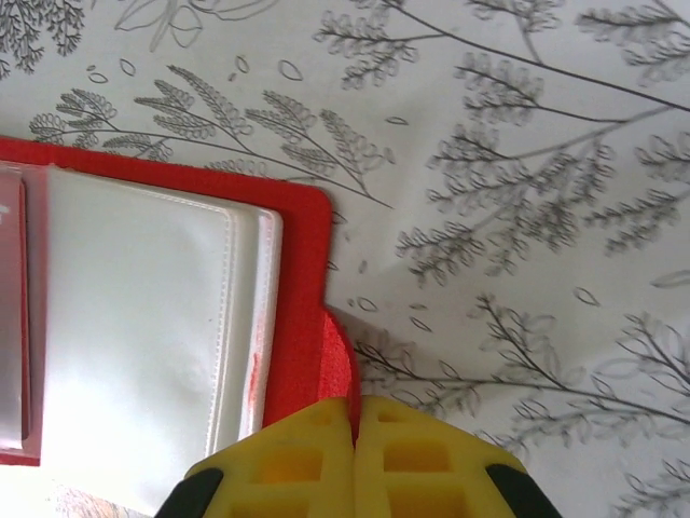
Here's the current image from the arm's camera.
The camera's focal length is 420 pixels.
(1) What is the distance between the camera and point 180,390? Answer in a sentence.
Solution: It's 4.6 in away.
(2) Please compare point 534,303 and point 185,433 and say which is nearer to the camera. Answer in a sentence.
Solution: The closer one is point 534,303.
(3) How far does point 122,269 lie from the point of view of this shot? Tell me briefly.
Solution: 4.6 in, roughly.
(4) How far does point 234,17 lie from the point of view of this shot? Tell me briefly.
Solution: 4.1 in from the camera.
